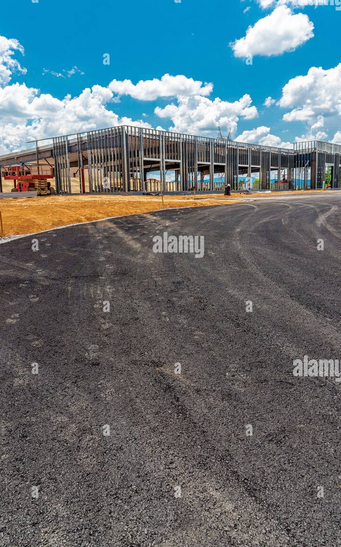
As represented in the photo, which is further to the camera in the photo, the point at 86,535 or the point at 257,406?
the point at 257,406

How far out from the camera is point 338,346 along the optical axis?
433 cm

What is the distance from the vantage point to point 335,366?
3.89m

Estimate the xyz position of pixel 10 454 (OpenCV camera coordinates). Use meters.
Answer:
(-1.27, 1.43, 2.74)

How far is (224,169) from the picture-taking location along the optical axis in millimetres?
53974

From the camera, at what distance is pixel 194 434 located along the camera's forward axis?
9.42 ft

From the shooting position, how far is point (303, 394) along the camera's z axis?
11.1 feet

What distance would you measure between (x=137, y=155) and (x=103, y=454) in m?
42.1

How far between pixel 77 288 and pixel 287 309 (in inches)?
161

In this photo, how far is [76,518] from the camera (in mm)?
2208

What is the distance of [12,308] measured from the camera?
19.7 ft

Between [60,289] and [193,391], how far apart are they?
434cm

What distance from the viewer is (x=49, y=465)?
2612 millimetres

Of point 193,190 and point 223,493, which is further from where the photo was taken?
point 193,190

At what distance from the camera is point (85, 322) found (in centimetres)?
533

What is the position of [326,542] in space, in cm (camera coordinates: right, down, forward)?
(92, 159, 202)

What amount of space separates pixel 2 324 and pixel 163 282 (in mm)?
3150

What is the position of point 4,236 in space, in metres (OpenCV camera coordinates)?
(-6.23, -1.39, 12.81)

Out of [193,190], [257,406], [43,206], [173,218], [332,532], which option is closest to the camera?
[332,532]

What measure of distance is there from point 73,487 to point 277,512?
4.56 feet

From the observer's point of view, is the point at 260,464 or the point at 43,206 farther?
the point at 43,206

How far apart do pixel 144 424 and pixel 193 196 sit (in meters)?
33.6

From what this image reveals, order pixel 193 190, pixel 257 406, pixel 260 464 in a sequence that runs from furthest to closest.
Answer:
pixel 193 190
pixel 257 406
pixel 260 464
